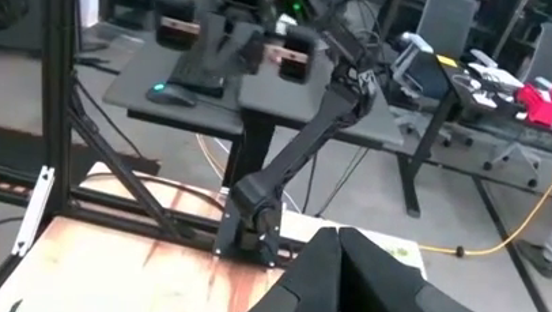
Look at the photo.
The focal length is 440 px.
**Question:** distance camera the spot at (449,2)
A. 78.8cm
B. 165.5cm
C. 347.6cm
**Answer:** C

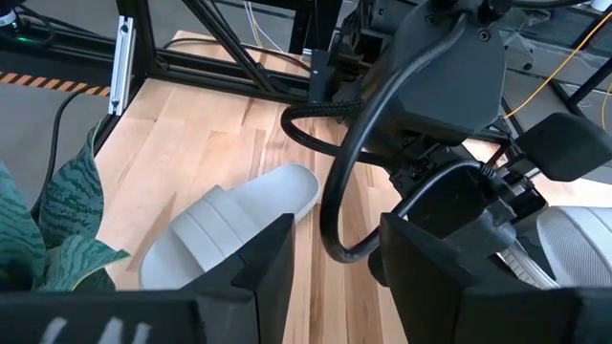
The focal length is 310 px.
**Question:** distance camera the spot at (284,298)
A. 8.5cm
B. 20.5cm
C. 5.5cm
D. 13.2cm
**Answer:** A

